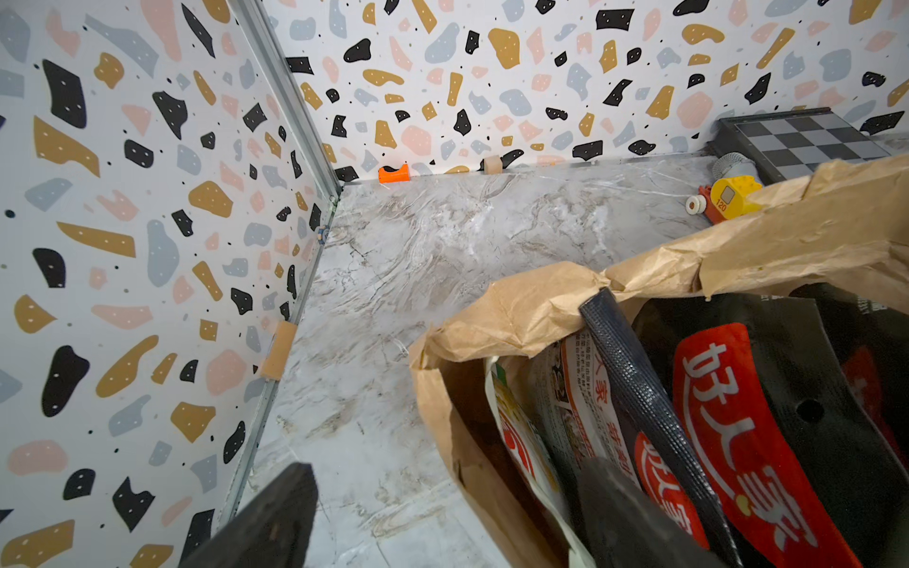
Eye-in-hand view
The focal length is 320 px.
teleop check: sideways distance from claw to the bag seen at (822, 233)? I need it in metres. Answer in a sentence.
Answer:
The arm's lateral step to align the jaws with the bag seen at (822, 233) is 0.154m to the right.
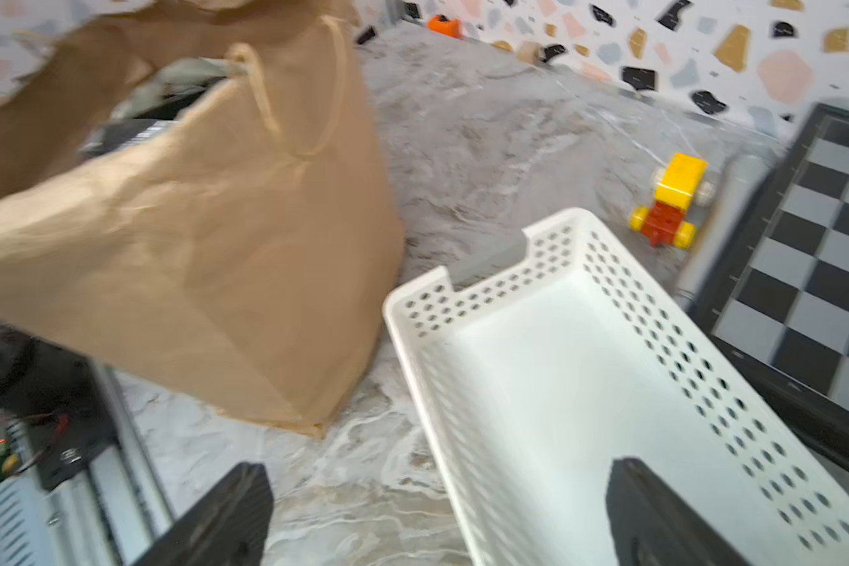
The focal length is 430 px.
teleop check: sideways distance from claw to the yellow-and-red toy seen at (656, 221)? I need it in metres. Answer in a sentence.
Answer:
The arm's lateral step to align the jaws with the yellow-and-red toy seen at (656, 221) is 0.220m to the right.
